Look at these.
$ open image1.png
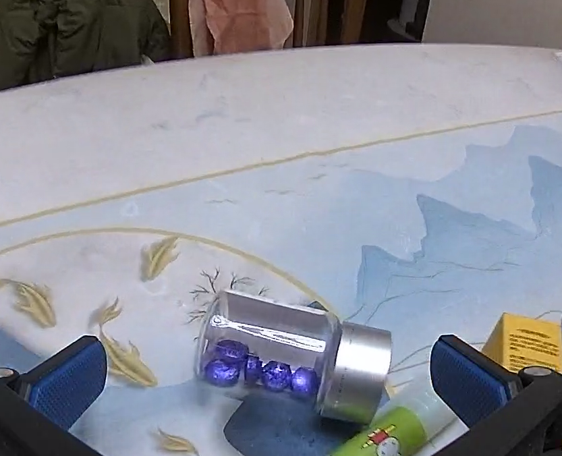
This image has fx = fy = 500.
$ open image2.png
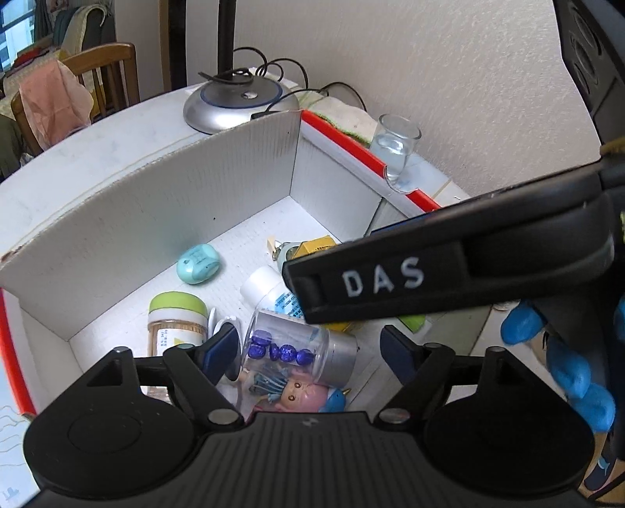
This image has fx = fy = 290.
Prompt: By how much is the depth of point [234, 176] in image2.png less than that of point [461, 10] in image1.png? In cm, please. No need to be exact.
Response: 79

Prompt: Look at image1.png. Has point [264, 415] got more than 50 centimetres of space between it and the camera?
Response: no

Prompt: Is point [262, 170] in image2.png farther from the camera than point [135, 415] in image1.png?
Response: yes

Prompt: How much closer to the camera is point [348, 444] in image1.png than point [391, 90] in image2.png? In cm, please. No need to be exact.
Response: 27

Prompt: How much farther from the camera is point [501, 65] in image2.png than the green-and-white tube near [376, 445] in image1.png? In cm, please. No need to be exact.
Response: 12

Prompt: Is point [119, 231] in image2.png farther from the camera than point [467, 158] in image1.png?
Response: no

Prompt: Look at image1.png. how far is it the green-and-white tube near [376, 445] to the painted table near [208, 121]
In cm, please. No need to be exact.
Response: 27

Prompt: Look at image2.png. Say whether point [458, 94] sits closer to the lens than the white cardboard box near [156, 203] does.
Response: no

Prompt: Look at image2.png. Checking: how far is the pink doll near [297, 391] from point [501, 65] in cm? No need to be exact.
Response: 48

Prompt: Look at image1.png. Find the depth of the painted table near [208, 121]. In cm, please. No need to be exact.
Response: 36

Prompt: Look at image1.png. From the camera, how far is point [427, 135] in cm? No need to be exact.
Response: 38

